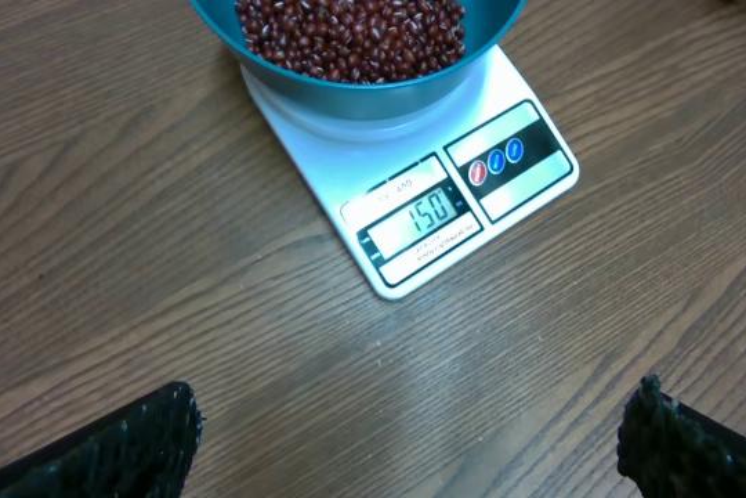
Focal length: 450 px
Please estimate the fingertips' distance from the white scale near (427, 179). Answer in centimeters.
18.8 centimetres
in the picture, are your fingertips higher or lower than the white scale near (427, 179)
lower
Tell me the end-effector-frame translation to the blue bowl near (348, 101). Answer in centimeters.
left 3.2 centimetres; up 4.3 centimetres; forward 14.3 centimetres
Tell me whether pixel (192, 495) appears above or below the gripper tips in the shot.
below
